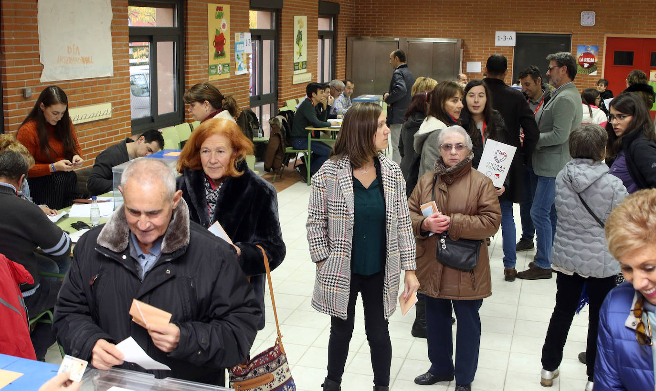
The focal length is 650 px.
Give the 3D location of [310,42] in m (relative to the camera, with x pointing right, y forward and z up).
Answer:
(-0.35, 12.80, 3.04)

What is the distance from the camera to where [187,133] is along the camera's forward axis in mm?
8172

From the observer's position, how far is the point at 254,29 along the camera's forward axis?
34.7 ft

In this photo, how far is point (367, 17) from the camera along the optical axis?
15.5 m

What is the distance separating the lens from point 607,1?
13836 mm

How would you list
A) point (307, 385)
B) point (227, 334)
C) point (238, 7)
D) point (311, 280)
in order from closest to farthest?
point (227, 334)
point (307, 385)
point (311, 280)
point (238, 7)

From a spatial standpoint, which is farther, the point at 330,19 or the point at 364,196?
the point at 330,19

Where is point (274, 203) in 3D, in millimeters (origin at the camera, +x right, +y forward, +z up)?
(-252, 3031, -38)

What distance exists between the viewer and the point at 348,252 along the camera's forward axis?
314 centimetres

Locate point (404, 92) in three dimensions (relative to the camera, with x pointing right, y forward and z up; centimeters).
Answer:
(109, 925, 148)

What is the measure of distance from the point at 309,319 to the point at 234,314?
8.86 feet

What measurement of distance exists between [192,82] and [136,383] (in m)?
7.17

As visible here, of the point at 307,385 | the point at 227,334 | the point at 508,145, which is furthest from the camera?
the point at 508,145

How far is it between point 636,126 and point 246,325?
10.3 ft

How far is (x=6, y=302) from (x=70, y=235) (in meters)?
1.69

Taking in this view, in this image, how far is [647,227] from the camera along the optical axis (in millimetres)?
1616

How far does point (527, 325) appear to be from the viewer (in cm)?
466

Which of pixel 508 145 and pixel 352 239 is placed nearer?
pixel 352 239

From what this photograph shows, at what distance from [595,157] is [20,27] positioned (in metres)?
4.80

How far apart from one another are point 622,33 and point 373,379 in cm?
1273

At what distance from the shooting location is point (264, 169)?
941 cm

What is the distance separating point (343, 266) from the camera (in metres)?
3.14

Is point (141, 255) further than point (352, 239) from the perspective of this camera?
No
